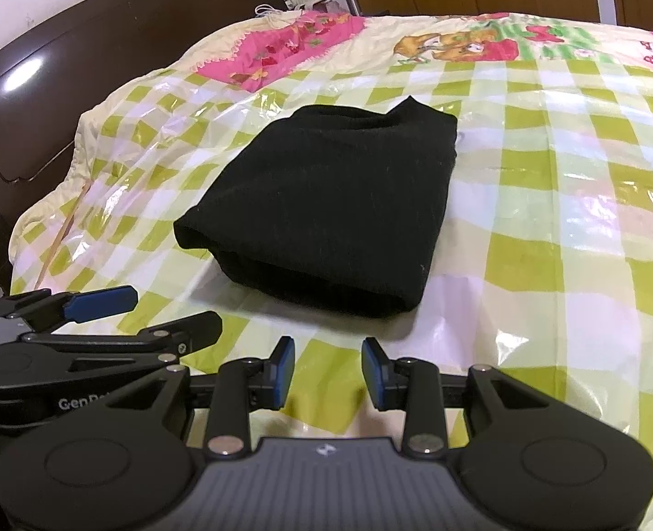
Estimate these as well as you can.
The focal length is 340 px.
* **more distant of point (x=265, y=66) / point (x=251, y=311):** point (x=265, y=66)
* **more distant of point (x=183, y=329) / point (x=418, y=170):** point (x=418, y=170)
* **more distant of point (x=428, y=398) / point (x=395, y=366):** point (x=395, y=366)
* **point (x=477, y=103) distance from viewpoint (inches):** 14.4
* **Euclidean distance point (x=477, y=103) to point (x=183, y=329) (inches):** 16.2
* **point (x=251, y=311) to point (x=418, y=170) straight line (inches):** 6.7
